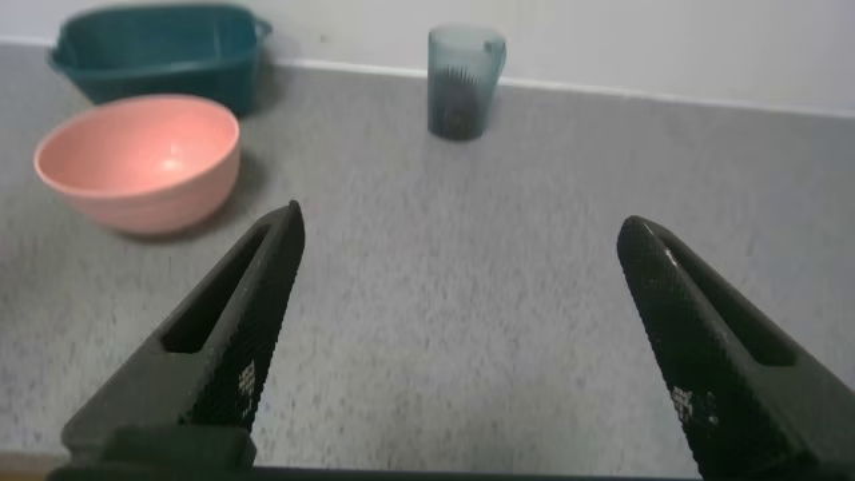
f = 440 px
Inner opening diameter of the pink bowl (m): 0.14 meters
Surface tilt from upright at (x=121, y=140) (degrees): 24°
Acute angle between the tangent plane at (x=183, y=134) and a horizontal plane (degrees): 62°
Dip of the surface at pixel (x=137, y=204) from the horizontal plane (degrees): 73°
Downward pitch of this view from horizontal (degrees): 43°
